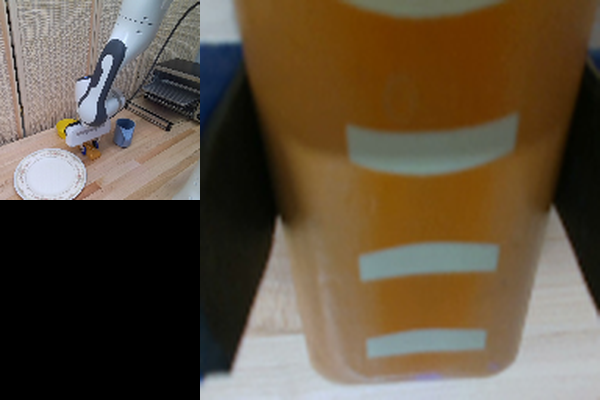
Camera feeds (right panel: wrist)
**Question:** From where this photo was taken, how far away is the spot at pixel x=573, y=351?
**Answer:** About 12.3 centimetres.

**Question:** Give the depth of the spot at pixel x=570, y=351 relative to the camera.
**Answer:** About 12.3 centimetres.

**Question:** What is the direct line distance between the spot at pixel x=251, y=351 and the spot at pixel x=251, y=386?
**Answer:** About 1.5 centimetres.

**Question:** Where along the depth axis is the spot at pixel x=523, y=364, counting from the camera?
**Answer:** About 12.6 centimetres.

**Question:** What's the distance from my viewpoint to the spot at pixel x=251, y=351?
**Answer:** About 11.9 centimetres.

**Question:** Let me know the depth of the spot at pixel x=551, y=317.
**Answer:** About 11.5 centimetres.

